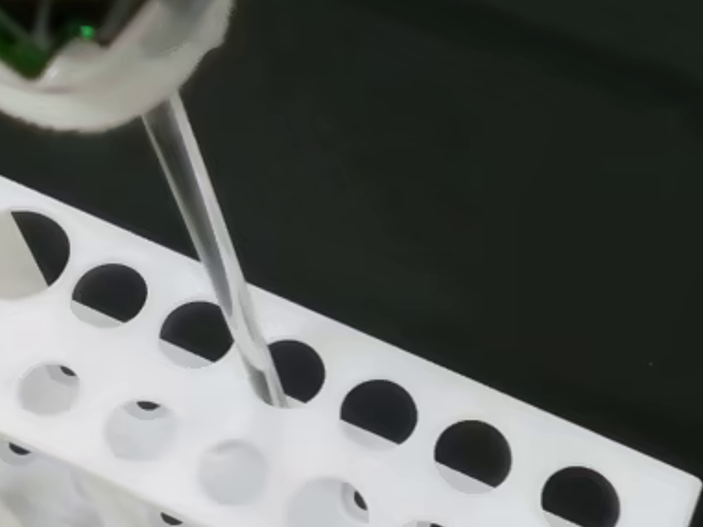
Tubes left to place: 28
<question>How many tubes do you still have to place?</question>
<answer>I still have 28 tubes to place.</answer>
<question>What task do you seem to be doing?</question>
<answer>I seem to be putting a thin, clear rod or tube into a hole in a white rack, or taking it out.</answer>
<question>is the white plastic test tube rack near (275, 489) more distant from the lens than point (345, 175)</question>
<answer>nope</answer>
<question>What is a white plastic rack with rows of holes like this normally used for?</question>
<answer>Holding test tubes upright</answer>
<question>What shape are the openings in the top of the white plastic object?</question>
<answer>Round</answer>
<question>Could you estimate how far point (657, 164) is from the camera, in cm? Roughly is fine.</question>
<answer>~46cm</answer>
